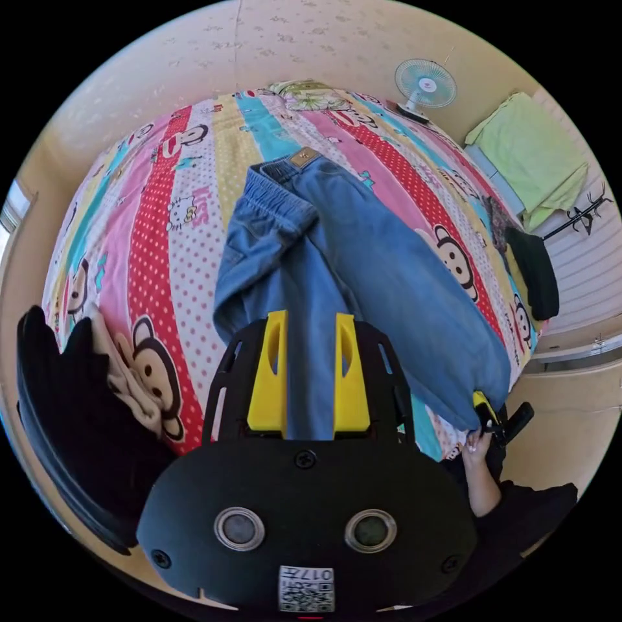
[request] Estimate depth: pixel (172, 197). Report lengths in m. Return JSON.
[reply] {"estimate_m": 0.253}
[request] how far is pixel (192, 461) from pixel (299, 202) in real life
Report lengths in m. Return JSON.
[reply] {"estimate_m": 0.288}
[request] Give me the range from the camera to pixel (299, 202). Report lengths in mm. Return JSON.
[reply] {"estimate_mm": 234}
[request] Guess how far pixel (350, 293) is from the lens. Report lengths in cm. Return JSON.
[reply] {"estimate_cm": 24.3}
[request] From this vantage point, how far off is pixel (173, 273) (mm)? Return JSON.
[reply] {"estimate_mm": 230}
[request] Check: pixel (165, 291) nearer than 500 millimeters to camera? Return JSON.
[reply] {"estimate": true}
